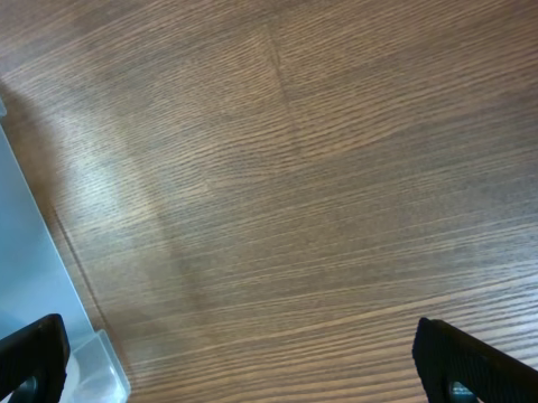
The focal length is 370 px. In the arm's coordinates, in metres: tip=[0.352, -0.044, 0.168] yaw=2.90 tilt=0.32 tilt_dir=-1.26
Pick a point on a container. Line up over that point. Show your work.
Container: at (18, 262)
Where the gripper would land: (293, 210)
Offset right in the picture ≈ -0.240 m
Offset up in the picture ≈ -0.056 m
Picture right, in the arm's axes = (cos(yaw), sin(yaw)) = (cos(2.90), sin(2.90)) = (-0.971, 0.239)
Picture up, in the arm's axes = (-sin(yaw), cos(yaw)) = (-0.239, -0.971)
Move = offset right × picture right + offset up × picture up = -0.240 × (-0.971, 0.239) + (-0.056) × (-0.239, -0.971) = (0.246, -0.003) m
Goal = tip + move = (0.352, -0.044) + (0.246, -0.003) = (0.598, -0.047) m
Distance to move = √(0.246² + (-0.003)²) = 0.246 m
Already lined up (within 0.02 m)? 0.246 ≥ 0.02, so no
